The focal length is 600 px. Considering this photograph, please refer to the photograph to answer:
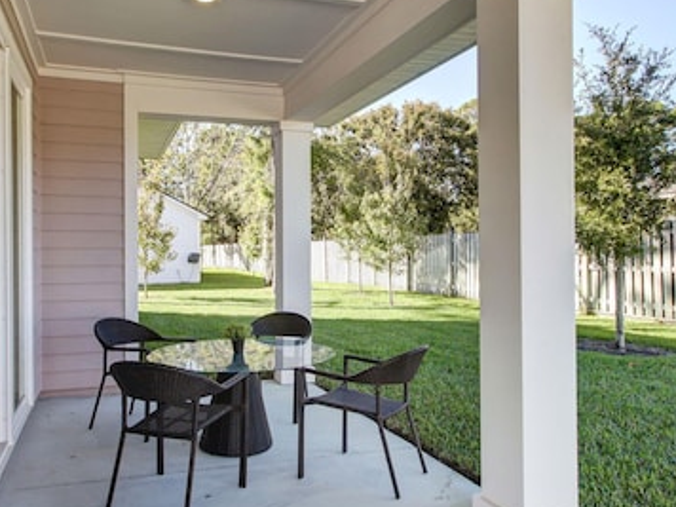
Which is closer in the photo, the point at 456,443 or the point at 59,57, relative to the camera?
the point at 456,443

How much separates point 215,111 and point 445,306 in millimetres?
7157

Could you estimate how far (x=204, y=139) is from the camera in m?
25.7

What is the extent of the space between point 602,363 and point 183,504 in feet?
14.8

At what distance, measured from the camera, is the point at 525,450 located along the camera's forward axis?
94.1 inches

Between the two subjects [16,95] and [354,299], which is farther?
[354,299]

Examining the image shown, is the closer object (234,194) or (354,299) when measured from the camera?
(354,299)

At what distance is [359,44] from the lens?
379cm

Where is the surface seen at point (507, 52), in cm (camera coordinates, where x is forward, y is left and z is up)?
(242, -66, 79)

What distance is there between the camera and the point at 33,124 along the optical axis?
172 inches

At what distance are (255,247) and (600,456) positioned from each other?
47.8ft

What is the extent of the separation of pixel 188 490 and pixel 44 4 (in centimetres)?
287

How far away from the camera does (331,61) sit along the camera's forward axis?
424 cm

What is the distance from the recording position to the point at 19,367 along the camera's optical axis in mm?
4037

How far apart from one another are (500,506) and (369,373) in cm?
79

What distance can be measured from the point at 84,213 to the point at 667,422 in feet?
15.0

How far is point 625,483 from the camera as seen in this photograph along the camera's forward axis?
3.13m

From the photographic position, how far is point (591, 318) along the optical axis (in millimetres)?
9038

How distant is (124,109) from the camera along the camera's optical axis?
4873 millimetres

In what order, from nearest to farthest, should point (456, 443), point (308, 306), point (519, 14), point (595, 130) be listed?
point (519, 14) < point (456, 443) < point (308, 306) < point (595, 130)

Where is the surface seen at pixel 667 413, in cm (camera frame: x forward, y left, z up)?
(435, -229, -112)

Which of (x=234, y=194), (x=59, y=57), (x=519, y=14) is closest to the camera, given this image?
(x=519, y=14)

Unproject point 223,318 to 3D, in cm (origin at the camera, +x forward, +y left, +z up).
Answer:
(1007, 198, -110)
